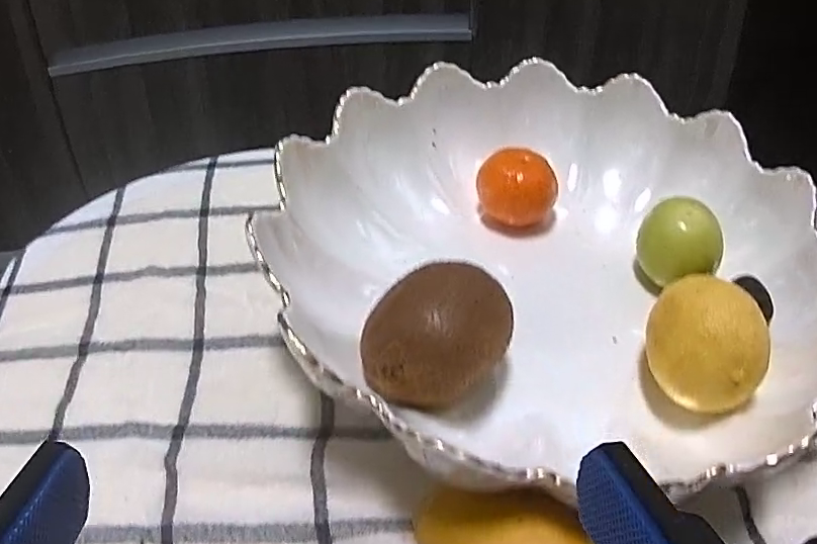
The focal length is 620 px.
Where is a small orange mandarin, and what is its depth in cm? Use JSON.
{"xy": [518, 188], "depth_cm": 32.0}
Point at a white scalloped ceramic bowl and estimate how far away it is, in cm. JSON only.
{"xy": [552, 233], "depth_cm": 33.7}
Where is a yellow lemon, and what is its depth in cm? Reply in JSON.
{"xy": [708, 344], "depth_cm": 21.0}
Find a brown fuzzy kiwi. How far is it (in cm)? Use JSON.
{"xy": [436, 334], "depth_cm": 22.6}
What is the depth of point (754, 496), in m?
0.214
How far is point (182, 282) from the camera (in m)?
0.338
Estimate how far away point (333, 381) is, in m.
0.202
